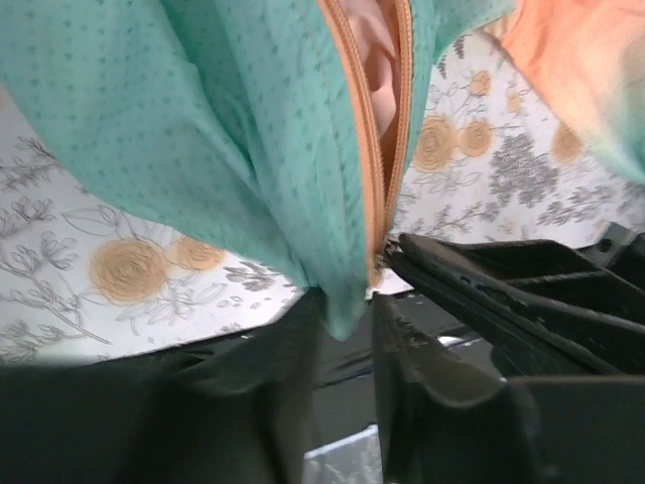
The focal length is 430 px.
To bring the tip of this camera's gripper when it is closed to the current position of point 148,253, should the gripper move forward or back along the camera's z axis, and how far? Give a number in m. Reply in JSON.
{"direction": "forward", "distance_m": 0.106}

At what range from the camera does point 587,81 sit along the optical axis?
339mm

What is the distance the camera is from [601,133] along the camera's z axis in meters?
0.368

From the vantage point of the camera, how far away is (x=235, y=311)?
287 millimetres

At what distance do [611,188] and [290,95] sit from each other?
0.408 m

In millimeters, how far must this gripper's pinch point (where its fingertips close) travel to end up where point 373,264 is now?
17

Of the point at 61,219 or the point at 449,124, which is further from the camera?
the point at 449,124

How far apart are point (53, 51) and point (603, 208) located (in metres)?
0.451

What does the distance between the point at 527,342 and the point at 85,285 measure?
0.746 feet

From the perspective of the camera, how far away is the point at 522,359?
127 millimetres

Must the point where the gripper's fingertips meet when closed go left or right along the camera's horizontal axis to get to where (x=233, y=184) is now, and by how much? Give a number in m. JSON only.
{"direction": "left", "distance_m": 0.040}

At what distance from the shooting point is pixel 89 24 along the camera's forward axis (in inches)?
6.51

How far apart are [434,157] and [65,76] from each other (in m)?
0.229

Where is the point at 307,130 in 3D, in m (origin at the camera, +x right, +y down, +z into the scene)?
(-0.004, -0.031, 0.123)

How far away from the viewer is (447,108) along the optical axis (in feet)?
0.998

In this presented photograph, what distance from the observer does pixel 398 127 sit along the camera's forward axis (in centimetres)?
14.1

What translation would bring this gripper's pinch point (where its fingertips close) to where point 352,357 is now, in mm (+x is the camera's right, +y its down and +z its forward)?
(16, 70, 188)

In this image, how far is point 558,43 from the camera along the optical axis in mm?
307

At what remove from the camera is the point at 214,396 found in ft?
0.135

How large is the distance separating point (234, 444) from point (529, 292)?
0.382 ft

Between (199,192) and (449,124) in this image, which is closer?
(199,192)

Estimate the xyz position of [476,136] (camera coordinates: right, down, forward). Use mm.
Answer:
(117, -80, 321)

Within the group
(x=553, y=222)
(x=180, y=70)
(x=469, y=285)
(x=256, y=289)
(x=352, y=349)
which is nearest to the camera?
(x=469, y=285)

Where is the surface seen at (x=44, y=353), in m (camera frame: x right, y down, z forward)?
(-0.154, 0.062, 0.249)

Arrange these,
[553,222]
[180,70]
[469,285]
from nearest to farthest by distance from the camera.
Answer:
[469,285]
[180,70]
[553,222]

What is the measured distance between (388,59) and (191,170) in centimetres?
8.0

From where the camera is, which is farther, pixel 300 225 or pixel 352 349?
pixel 352 349
